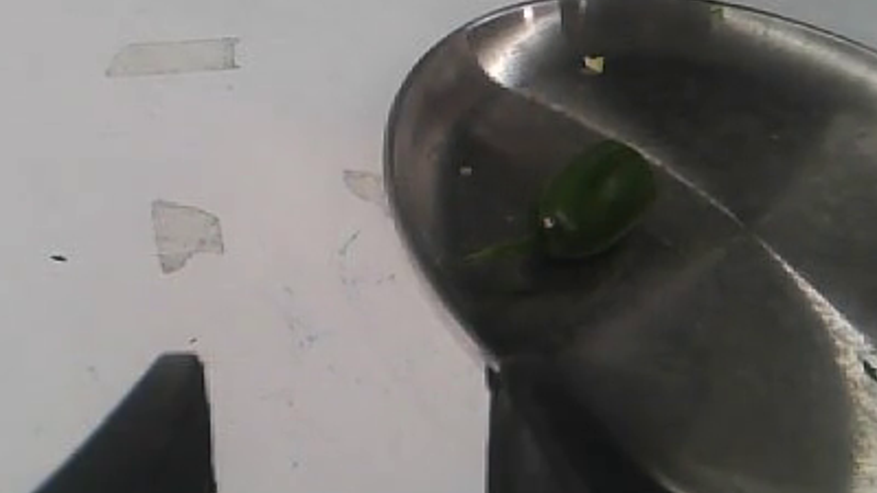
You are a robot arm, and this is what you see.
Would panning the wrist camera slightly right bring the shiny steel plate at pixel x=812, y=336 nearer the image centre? yes
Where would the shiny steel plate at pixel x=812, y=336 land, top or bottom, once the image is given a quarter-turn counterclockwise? top
